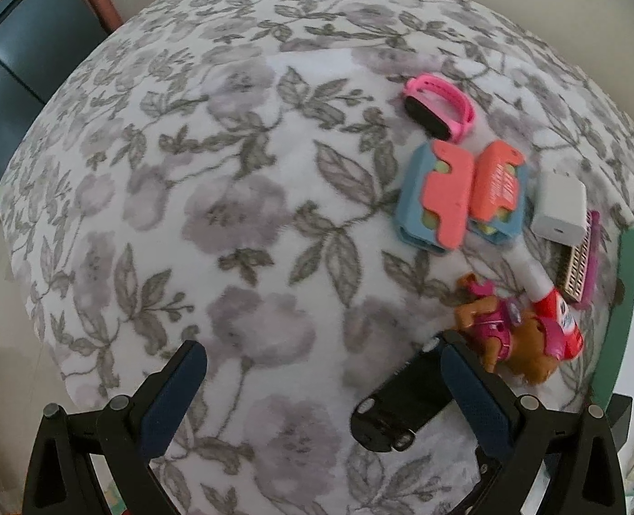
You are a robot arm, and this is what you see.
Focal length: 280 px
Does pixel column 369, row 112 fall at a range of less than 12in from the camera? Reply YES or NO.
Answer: YES
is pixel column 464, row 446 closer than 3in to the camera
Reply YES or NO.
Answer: NO
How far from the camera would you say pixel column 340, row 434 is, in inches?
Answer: 5.4in
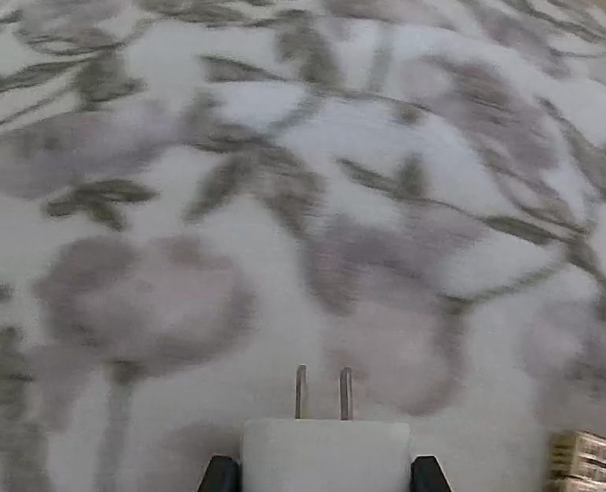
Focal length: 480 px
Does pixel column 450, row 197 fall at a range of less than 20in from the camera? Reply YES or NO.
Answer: YES
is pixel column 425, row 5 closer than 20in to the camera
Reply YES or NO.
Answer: YES
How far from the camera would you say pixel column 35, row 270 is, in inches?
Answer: 5.5in
